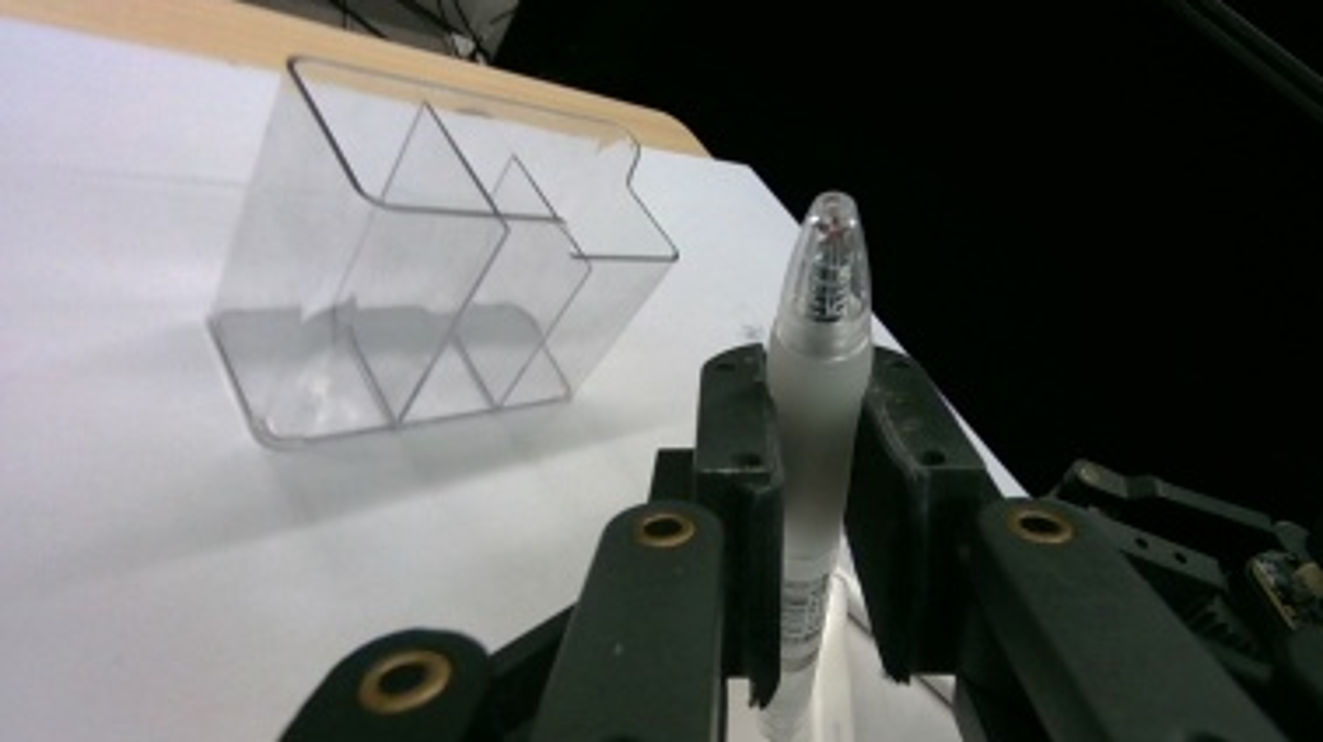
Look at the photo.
- Relative to the organizer at column 449, row 257, is the camera's pointing error a rightward one?
- yes
- Is the organizer at column 449, row 257 farther from the right or left edge of the photo?
- right
